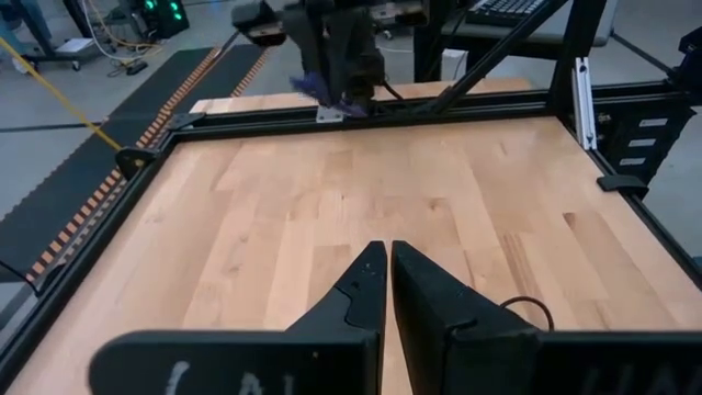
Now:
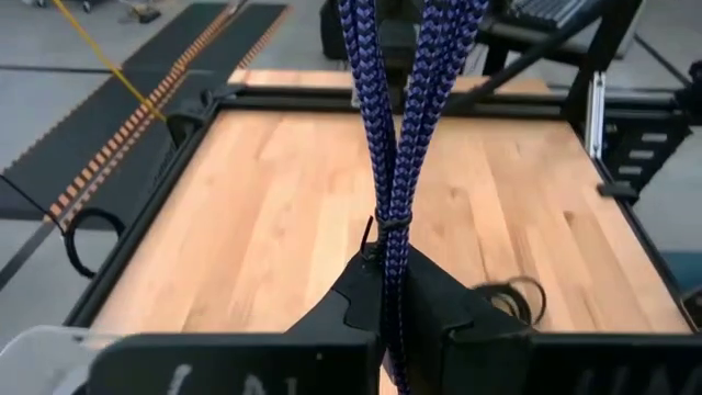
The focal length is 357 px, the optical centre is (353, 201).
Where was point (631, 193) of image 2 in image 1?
[638, 184]
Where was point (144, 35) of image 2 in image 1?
[131, 86]
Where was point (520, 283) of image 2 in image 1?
[520, 304]
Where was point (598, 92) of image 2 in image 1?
[583, 78]
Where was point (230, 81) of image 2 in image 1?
[191, 112]
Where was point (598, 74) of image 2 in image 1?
[580, 60]
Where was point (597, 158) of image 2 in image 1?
[593, 150]
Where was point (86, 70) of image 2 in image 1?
[73, 125]
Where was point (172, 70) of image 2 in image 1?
[158, 116]
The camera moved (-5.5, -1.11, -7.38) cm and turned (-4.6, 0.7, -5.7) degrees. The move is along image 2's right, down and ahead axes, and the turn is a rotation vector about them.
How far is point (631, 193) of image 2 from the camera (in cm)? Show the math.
Match in image 1: (638, 184)
Lens distortion: small
With the camera's turn undone = (638, 184) rotated by (4.6, -0.7, 5.7) degrees = (634, 184)
Shift in y = 184 - 193 = -9 px, too small to triangulate
Estimated depth: about 57.0 cm
